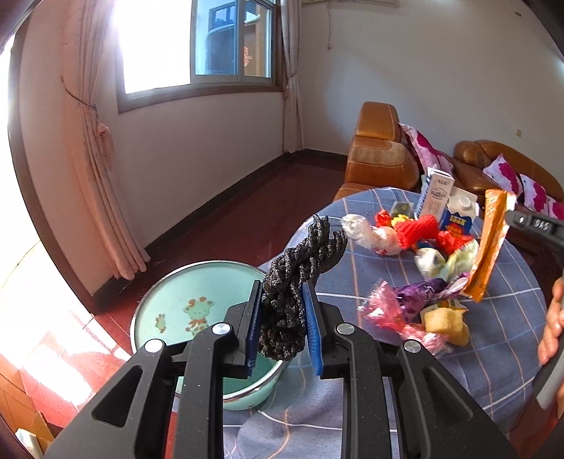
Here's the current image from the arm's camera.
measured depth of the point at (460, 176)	5.1 ft
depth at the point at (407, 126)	4.0 ft
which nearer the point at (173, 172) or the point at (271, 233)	the point at (173, 172)
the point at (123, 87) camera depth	2.2 ft
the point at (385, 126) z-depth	4.0 ft
